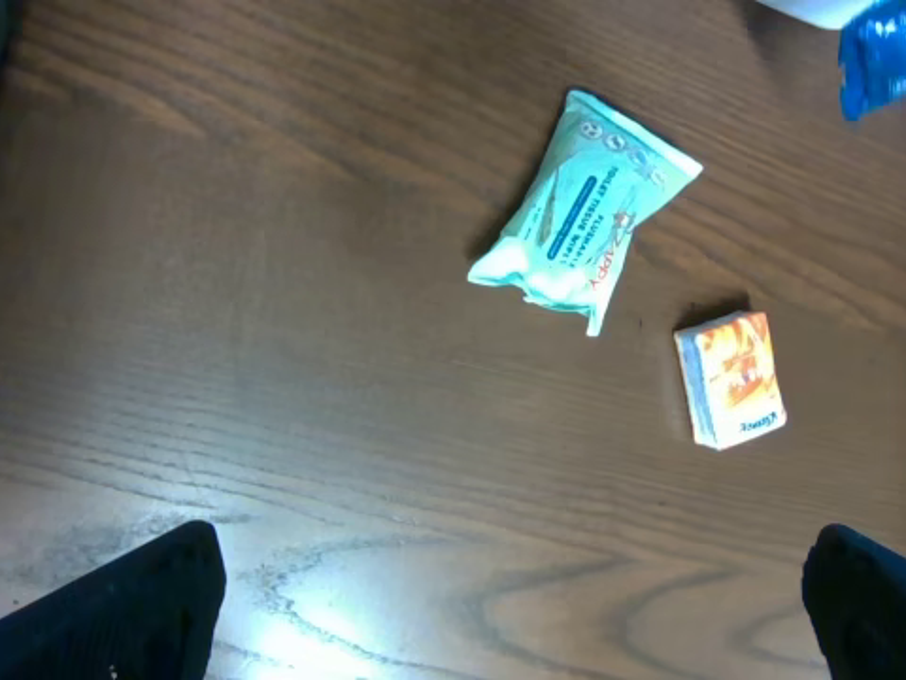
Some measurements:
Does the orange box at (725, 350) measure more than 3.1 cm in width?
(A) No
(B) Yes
B
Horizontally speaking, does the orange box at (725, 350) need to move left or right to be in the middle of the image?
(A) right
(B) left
B
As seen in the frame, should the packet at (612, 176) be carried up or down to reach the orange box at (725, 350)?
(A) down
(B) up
A
